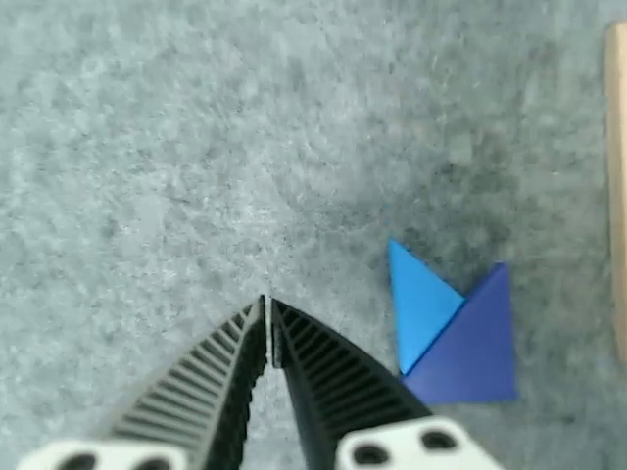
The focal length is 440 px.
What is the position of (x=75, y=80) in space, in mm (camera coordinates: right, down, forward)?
(-86, -57, 169)

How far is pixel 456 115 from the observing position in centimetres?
16.4

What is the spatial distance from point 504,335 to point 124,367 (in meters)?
0.150

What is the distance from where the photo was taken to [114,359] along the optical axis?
184 millimetres

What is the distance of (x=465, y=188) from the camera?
0.549 feet

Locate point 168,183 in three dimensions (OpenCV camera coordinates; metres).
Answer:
(-0.053, -0.019, 0.173)

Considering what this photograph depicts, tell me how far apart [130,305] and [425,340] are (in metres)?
0.117

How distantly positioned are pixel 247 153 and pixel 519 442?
158 mm

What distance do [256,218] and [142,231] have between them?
45 millimetres

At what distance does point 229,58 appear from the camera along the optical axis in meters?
0.165

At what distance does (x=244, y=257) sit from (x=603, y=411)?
0.155 m

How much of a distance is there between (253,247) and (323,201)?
1.30 inches

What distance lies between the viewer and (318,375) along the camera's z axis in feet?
0.305

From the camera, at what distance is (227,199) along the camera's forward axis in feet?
0.567

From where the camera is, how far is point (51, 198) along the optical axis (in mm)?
177

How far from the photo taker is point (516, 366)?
0.175 metres

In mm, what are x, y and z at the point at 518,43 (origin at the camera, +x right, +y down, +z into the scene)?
(76, -67, 159)

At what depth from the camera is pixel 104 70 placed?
0.168 metres
